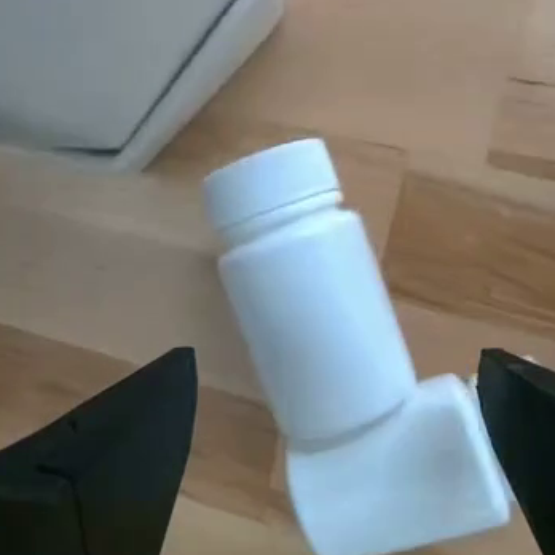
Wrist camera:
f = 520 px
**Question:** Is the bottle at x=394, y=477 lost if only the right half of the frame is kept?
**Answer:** no

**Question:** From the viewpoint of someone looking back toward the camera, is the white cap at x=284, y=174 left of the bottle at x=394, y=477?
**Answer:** no

